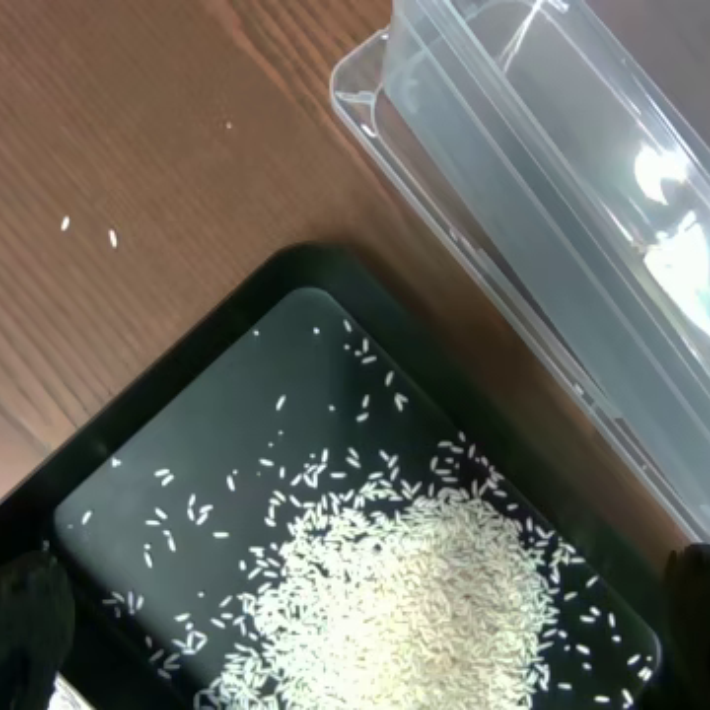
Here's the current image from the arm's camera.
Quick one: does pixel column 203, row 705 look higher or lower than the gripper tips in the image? lower
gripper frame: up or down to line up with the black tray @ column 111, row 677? down
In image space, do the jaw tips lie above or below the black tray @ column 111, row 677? above
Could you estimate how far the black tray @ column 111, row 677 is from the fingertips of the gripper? 8.7 in
